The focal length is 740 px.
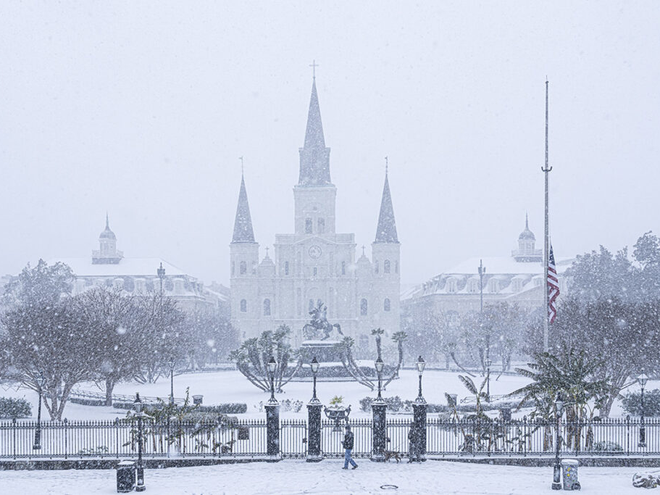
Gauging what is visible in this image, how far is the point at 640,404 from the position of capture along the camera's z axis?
30.2 m

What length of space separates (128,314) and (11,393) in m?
8.09

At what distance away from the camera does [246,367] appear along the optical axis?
38.5m

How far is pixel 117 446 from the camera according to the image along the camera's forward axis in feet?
69.3

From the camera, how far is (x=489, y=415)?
30.1 meters

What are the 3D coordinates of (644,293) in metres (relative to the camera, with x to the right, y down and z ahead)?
(24.67, 3.58, 58.27)

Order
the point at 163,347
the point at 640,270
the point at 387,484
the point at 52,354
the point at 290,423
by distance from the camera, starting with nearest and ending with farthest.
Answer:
the point at 387,484
the point at 290,423
the point at 52,354
the point at 163,347
the point at 640,270

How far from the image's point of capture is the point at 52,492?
680 inches

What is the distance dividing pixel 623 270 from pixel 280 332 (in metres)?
33.8

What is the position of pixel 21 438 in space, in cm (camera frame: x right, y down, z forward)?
(-1041, 645, 2463)

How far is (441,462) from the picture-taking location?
20595 millimetres

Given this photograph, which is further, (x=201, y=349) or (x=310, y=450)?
(x=201, y=349)

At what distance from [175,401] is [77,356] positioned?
688 centimetres

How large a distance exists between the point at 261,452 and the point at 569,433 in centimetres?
934

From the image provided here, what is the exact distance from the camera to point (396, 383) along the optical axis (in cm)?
4452

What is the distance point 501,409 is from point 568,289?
4632 centimetres

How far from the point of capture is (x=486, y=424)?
71.0ft

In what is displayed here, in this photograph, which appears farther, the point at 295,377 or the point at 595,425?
the point at 295,377

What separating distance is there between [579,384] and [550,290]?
4.94m

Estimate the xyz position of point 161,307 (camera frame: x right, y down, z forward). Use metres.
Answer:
(-10.95, 3.92, 47.74)

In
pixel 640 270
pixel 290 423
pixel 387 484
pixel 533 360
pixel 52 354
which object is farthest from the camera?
pixel 640 270

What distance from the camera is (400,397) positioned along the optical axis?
117 ft

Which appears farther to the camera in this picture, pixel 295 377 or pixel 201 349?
pixel 201 349
